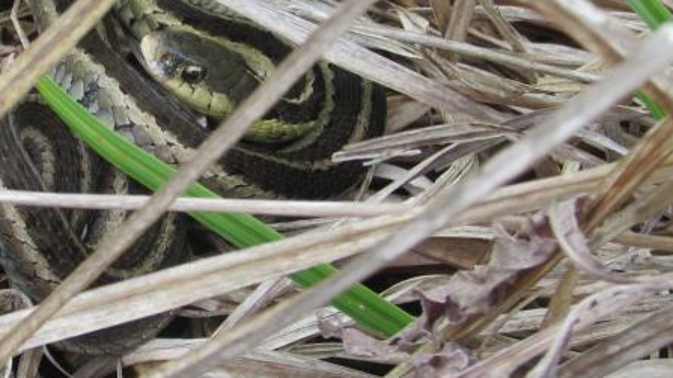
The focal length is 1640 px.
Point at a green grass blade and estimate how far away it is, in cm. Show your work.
Pixel: (217, 223)
Edge pixels: (39, 91), (401, 329)
Size in pixels = sqrt((401 - 39)^2 + (329 - 91)^2) = 433 px
Real size ≈ 11.0 cm
Distance = focal length * real size / size in pixels = 1640 * 11.0 / 433 = 41.7 cm
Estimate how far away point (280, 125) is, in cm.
55.5
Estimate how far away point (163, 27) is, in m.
0.593
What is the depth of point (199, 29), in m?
0.593
